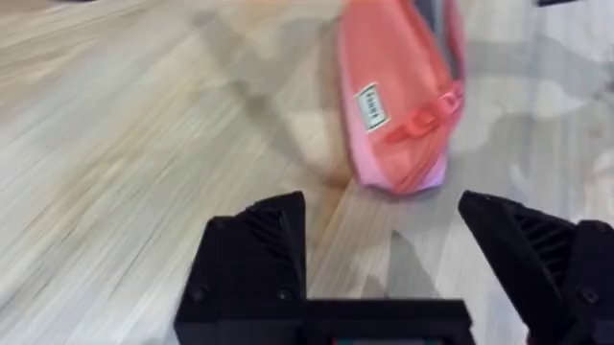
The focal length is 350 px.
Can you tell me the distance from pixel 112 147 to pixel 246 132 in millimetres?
94

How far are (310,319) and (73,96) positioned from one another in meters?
0.245

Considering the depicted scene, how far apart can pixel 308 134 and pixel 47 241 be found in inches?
7.55

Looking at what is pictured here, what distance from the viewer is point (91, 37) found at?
275 millimetres

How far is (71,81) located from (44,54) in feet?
0.102

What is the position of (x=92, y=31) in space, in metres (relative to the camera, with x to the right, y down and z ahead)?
(-0.169, -0.116, 0.279)

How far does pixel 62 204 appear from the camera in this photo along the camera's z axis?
212 mm

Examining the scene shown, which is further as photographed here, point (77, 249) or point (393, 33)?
point (393, 33)

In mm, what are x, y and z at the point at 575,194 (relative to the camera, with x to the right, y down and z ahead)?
(281, 19, 362)

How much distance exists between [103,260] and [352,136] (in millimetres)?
190

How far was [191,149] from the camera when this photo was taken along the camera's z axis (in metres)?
0.255

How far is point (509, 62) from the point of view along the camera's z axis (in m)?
0.446

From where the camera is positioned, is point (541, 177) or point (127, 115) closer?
point (127, 115)

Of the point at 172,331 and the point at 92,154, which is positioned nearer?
the point at 172,331

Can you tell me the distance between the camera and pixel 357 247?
0.258 meters

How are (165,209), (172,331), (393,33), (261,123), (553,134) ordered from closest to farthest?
1. (172,331)
2. (165,209)
3. (393,33)
4. (261,123)
5. (553,134)

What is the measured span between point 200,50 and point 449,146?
9.71 inches

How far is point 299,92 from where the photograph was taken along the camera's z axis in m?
0.313

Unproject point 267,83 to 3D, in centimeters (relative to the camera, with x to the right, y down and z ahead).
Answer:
(-3.3, -8.1, 30.7)

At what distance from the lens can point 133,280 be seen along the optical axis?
0.671 ft

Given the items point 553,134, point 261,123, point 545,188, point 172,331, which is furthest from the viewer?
point 553,134

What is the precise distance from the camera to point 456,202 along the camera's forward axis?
1.008 ft

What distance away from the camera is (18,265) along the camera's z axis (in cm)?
19.1
